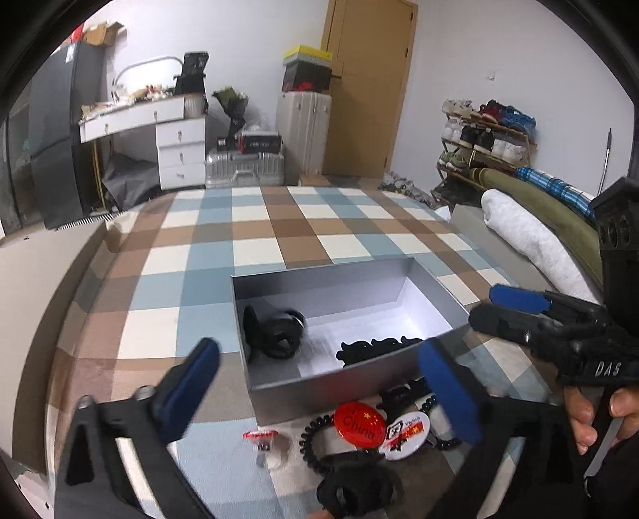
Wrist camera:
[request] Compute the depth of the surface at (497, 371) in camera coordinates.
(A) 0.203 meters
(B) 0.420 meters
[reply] (A) 0.203 meters
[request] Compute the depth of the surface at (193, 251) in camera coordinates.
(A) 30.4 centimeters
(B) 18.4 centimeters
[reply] (A) 30.4 centimeters
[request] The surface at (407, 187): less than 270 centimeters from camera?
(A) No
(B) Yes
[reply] (B) Yes
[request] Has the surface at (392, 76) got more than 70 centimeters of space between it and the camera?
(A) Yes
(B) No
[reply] (A) Yes
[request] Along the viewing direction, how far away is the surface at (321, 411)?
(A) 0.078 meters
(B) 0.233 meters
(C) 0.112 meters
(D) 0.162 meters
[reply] (D) 0.162 meters
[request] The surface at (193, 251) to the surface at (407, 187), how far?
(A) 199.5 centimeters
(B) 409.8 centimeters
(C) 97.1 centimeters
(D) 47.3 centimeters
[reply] (A) 199.5 centimeters
